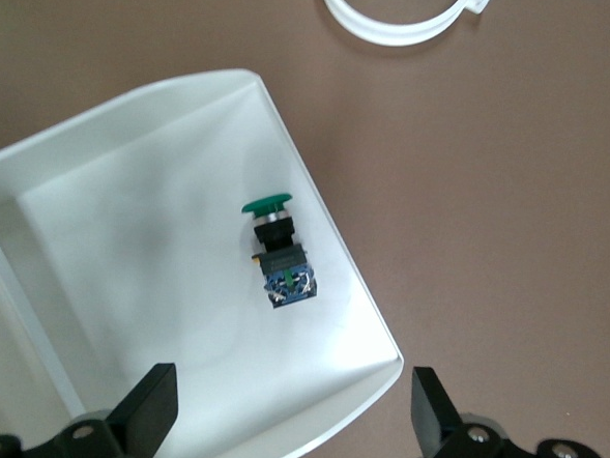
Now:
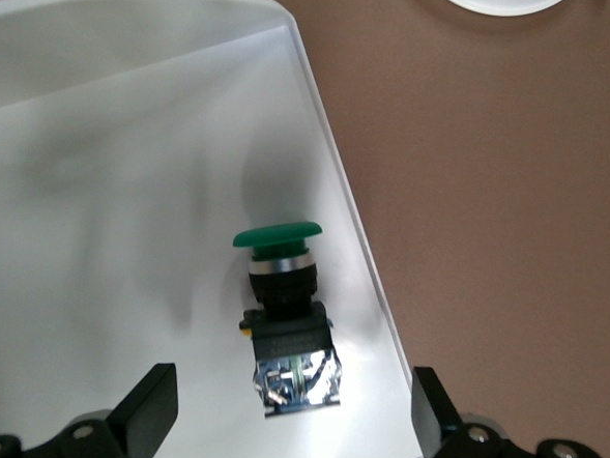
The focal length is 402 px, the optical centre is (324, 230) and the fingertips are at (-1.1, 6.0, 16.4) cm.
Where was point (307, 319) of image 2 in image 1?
[290, 247]
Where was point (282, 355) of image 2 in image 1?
[278, 270]
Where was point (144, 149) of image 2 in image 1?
[181, 170]
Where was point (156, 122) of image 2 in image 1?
[186, 153]
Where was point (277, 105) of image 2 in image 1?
[257, 130]
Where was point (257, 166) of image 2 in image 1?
[250, 167]
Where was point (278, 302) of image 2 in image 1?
[271, 239]
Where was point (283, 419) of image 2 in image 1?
[284, 307]
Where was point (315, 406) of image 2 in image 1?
[302, 298]
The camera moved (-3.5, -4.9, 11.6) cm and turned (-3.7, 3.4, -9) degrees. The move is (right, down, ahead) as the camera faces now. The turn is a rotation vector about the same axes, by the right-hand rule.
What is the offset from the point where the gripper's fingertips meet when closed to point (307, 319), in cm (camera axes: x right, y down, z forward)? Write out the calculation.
In image 1: (290, 247)
Lens distortion: small
Without the rotation = (290, 247) rotated by (3.7, -3.4, 9) degrees = (266, 214)
Parallax in y = 214 - 319 = -105 px
Pixels from centre = 214 - 230 = -16 px
Depth = (focal length * move down - pixels from centre * move ahead) / parallax = (402 * (-4.9) - (-16) * 11.6) / (-105) = (-1969.8 - (-185.6)) / (-105) = -1784.2 / (-105) = 17.0 cm
Right of the camera = (x - centre x) * depth / focal length = (307 - 324) * 17.0 / 402 = -0.7 cm
Down from the camera = (y - centre y) * depth / focal length = (319 - 230) * 17.0 / 402 = 3.8 cm
From the fingertips = (right, down, depth) - fingertips = (-0.7, 3.8, 17.0) - (-1.1, 6.0, 16.4) = (0.4, -2.2, 0.6) cm
Is that point where the fingertips would close? no
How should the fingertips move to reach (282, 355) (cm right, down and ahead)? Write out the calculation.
In image 1: (278, 270)
Lens distortion: small
Without the rotation = (278, 270) rotated by (3.7, -3.4, 9) degrees = (250, 235)
Parallax in y = 235 - 355 = -120 px
Pixels from centre = 235 - 230 = 5 px
Depth = (focal length * move down - pixels from centre * move ahead) / parallax = (402 * (-4.9) - 5 * 11.6) / (-120) = (-1969.8 - 58) / (-120) = -2027.8 / (-120) = 16.9 cm
Right of the camera = (x - centre x) * depth / focal length = (282 - 324) * 16.9 / 402 = -1.8 cm
Down from the camera = (y - centre y) * depth / focal length = (355 - 230) * 16.9 / 402 = 5.3 cm
From the fingertips = (right, down, depth) - fingertips = (-1.8, 5.3, 16.9) - (-1.1, 6.0, 16.4) = (-0.7, -0.7, 0.5) cm
Is that point where the fingertips would close? maybe
